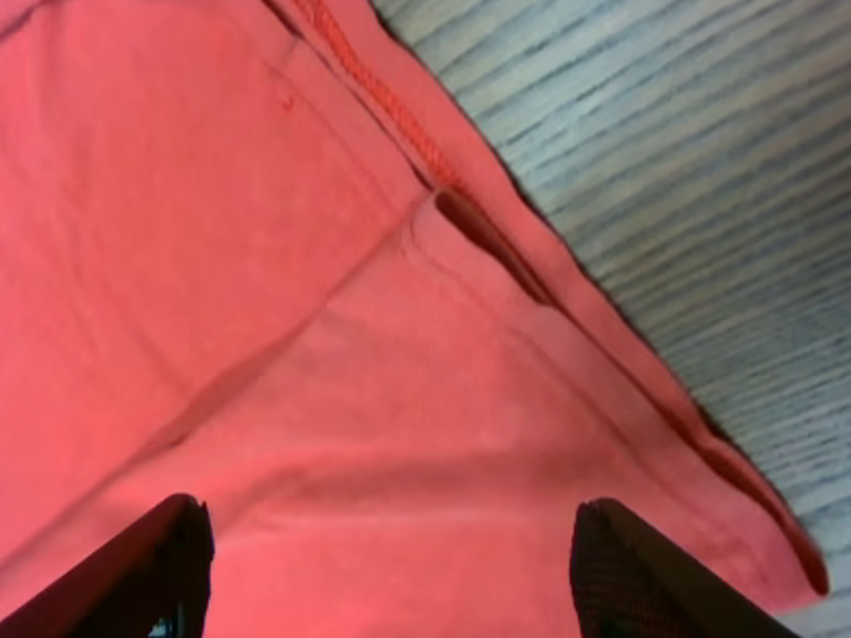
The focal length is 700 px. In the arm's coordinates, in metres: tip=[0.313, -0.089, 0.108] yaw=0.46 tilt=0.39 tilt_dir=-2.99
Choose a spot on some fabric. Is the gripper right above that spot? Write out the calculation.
Fabric: pixel (160, 263)
Where the gripper would land: (541, 287)
Offset right in the image ≈ -0.138 m
Offset up in the image ≈ -0.010 m (measured in the arm's xy plane; from this camera angle, the point appears above the landing spot)
Image right, in the arm's axes = (cos(yaw), sin(yaw)) = (cos(0.46), sin(0.46)) = (0.896, 0.444)
Image up, in the arm's axes = (-sin(yaw), cos(yaw)) = (-0.444, 0.896)
Move = offset right · image right + offset up · image up = -0.138 · (0.896, 0.444) + (-0.010) · (-0.444, 0.896) = (-0.119, -0.070) m
Goal = tip + move = (0.313, -0.089) + (-0.119, -0.070) = (0.194, -0.159) m
Length of the move = √((-0.119)² + (-0.070)²) = 0.138 m
Lined up (within 0.02 m)? 0.138 ≥ 0.02, so no
